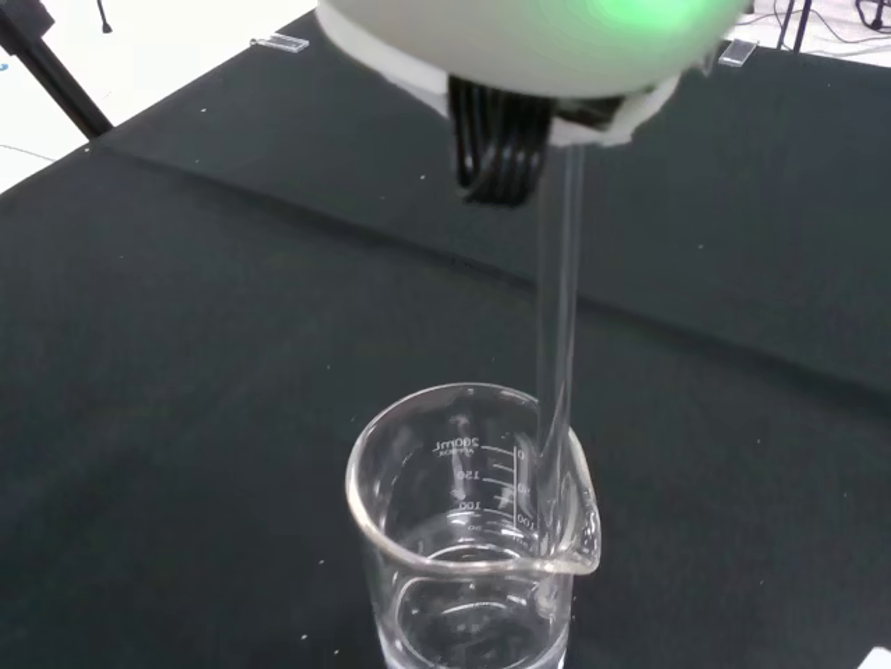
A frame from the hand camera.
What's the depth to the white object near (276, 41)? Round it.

around 0.69 m

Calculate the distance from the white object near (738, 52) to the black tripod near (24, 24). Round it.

around 0.50 m

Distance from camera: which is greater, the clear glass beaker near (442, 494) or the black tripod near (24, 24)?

the black tripod

